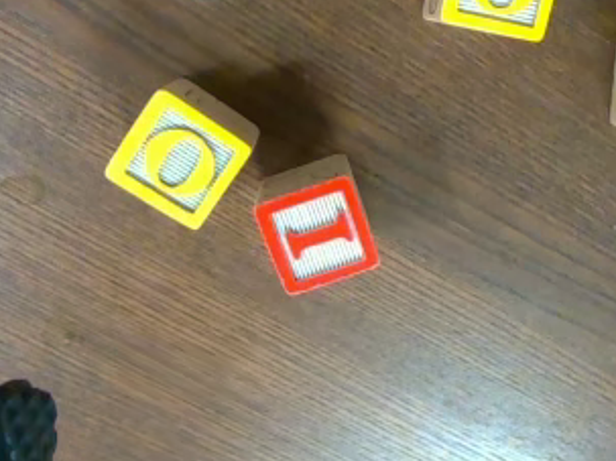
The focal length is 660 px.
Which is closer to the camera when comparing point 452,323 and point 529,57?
point 529,57

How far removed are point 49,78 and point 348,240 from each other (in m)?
0.10

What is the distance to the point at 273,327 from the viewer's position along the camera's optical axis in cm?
23.7

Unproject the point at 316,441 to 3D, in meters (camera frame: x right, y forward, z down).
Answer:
(0.004, 0.252, 0.078)

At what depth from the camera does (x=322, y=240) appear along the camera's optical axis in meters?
0.19

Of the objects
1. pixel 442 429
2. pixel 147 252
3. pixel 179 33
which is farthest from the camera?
pixel 442 429

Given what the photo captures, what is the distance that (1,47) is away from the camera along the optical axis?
0.678ft

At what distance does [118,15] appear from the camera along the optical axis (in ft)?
0.67

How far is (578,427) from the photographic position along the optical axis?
0.25 m

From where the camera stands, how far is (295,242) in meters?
0.19

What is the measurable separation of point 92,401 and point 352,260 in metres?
0.11

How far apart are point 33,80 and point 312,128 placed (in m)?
0.09

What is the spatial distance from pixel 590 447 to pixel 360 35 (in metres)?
0.18

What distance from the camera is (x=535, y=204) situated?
22.0 cm

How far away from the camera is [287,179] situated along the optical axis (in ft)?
0.68

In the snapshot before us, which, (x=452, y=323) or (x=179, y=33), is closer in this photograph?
(x=179, y=33)

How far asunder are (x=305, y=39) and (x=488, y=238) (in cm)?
9.1

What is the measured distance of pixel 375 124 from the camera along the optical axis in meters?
0.21

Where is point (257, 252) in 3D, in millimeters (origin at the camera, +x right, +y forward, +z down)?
(-16, 227, 7)

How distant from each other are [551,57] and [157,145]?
12.6cm

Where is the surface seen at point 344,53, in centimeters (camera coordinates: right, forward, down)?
(1.2, 20.5, -5.6)

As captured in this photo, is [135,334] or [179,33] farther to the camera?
[135,334]

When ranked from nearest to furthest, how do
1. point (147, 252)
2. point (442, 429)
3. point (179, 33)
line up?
1. point (179, 33)
2. point (147, 252)
3. point (442, 429)
